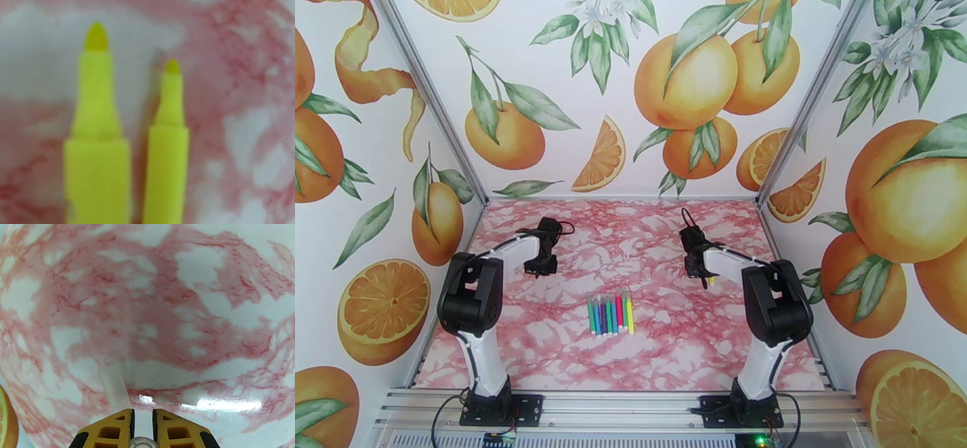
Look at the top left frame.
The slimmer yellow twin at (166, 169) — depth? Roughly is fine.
Roughly 10 centimetres from the viewpoint.
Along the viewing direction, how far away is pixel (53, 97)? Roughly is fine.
Close to 10 centimetres.
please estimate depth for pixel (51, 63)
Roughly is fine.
Maybe 10 centimetres.
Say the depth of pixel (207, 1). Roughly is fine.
Close to 13 centimetres.
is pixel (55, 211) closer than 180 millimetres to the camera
yes
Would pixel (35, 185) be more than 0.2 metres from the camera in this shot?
no
